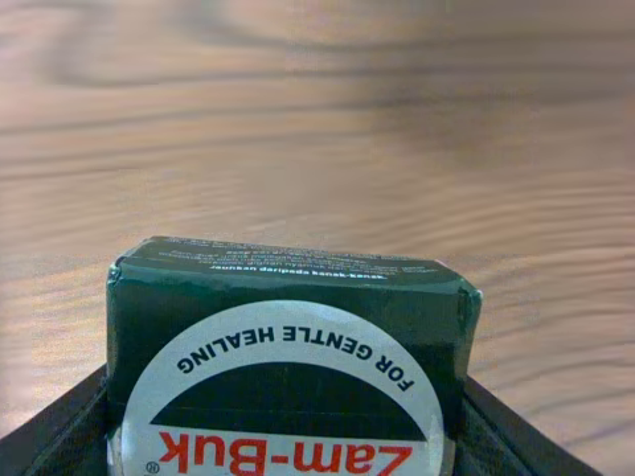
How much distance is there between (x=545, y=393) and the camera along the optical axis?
0.722ft

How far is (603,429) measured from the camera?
217mm

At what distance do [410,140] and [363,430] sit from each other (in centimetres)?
17.5

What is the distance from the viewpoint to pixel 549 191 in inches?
8.42

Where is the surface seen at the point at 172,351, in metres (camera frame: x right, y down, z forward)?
(-0.023, 0.018, 0.067)

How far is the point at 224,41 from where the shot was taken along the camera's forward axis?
0.23 m

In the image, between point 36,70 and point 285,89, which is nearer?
point 285,89

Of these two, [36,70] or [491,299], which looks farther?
[36,70]

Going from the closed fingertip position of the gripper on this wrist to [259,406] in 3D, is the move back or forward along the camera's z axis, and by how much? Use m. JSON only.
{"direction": "back", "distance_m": 0.025}

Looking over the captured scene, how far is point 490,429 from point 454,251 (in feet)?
0.53

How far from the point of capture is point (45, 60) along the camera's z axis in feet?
0.83

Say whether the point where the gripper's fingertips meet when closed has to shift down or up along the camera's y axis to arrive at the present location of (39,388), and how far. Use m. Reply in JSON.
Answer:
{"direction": "down", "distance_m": 0.066}

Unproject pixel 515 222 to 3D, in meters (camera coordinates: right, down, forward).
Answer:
(0.096, -0.007, 0.217)

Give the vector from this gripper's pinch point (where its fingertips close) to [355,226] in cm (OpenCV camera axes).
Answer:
(2.8, -4.0, 13.5)

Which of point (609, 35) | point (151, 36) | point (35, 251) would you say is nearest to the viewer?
point (609, 35)

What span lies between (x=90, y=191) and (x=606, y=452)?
31.1 cm

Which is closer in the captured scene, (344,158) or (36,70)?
(344,158)

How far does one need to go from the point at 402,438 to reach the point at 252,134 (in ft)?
0.63

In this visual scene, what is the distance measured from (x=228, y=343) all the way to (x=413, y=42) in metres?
0.20

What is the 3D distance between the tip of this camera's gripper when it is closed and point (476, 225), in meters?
0.16

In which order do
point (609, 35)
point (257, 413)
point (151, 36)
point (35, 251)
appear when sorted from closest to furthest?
point (257, 413) < point (609, 35) < point (151, 36) < point (35, 251)

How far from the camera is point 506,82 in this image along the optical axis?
214 millimetres

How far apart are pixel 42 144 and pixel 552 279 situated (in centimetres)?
30.1

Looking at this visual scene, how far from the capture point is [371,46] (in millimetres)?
222

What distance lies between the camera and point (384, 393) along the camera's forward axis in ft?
0.23

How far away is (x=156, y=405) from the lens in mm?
68

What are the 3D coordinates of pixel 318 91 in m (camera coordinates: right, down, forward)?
(0.000, -0.078, 0.228)
